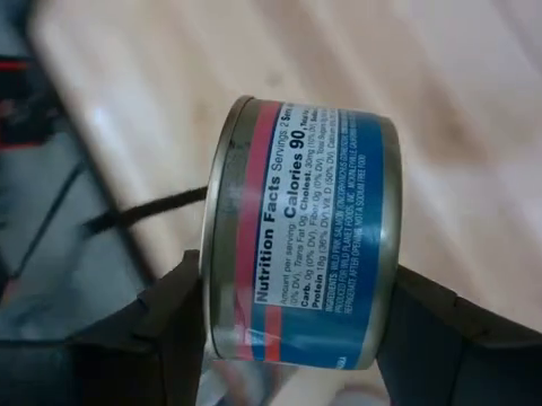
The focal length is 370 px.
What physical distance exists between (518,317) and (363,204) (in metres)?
0.23

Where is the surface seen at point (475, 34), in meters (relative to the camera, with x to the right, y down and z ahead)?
(0.119, -0.098, 0.220)

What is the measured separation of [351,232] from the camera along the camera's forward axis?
0.265 ft

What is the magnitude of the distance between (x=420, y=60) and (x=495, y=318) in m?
0.21

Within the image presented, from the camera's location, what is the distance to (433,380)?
6.7 centimetres

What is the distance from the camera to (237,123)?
9.1cm

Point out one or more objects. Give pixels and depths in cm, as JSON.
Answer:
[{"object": "blue-and-red labelled tin", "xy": [307, 230], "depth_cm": 8.1}]

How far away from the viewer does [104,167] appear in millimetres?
490

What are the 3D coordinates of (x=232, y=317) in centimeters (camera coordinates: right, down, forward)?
(-0.9, 2.7, 8.6)

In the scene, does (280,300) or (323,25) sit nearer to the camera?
(280,300)

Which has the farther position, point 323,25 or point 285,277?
point 323,25

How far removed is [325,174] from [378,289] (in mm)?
28

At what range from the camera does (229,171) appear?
8.4cm

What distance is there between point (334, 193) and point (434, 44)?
0.20m

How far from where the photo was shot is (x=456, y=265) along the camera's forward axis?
10.26 inches

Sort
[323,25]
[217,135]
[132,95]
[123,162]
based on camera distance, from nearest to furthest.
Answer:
[323,25] < [217,135] < [132,95] < [123,162]

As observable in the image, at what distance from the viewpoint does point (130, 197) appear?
47.2 centimetres

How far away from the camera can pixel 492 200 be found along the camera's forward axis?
0.24 metres
